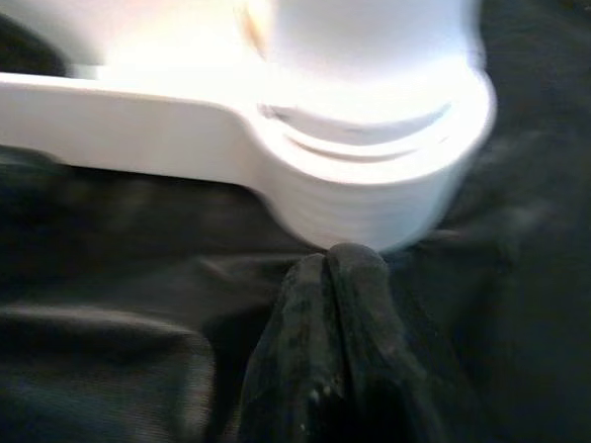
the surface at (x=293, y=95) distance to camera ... 8.4 cm
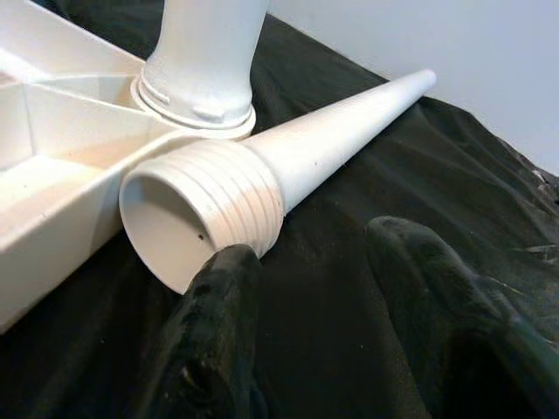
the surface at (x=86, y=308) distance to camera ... 12.7 cm
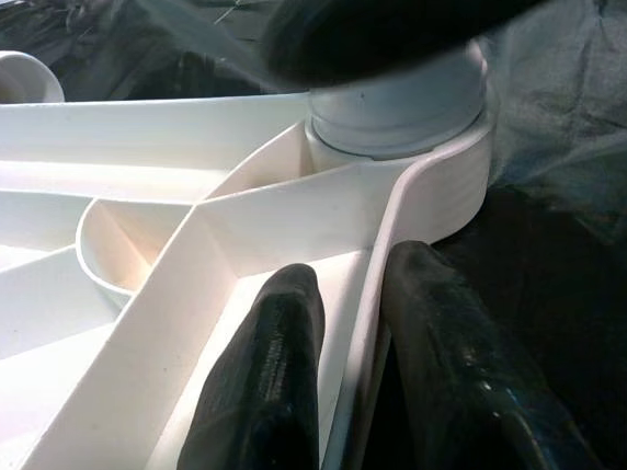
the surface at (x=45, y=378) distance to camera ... 14.1 cm
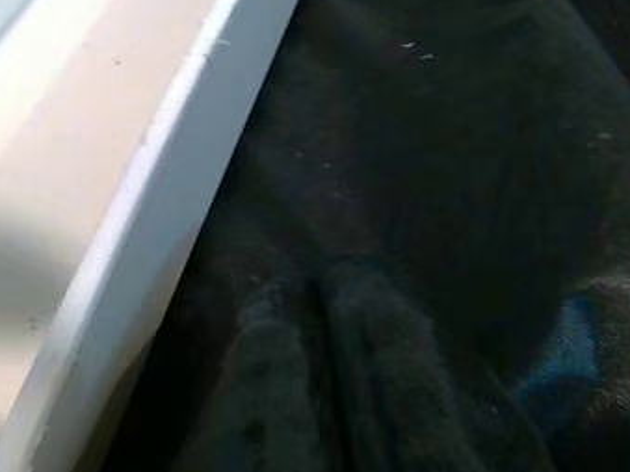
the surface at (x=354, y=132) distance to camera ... 13.5 cm
